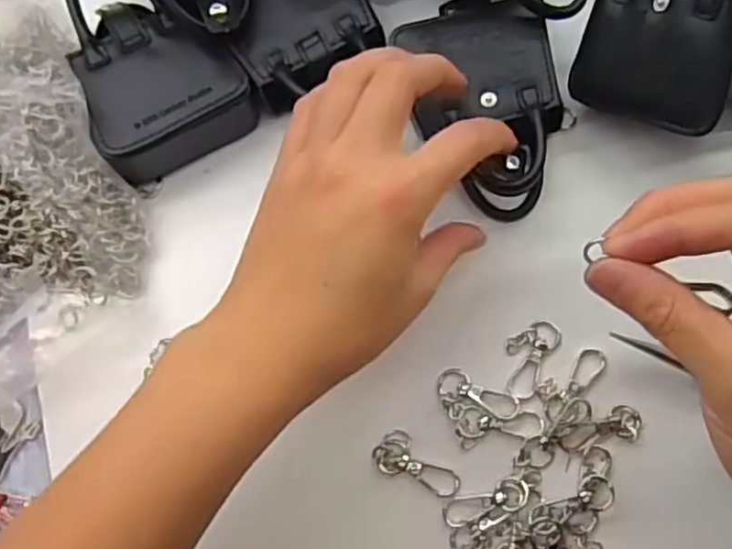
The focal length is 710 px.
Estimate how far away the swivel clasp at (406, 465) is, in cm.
32.7
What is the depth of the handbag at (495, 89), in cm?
34.6
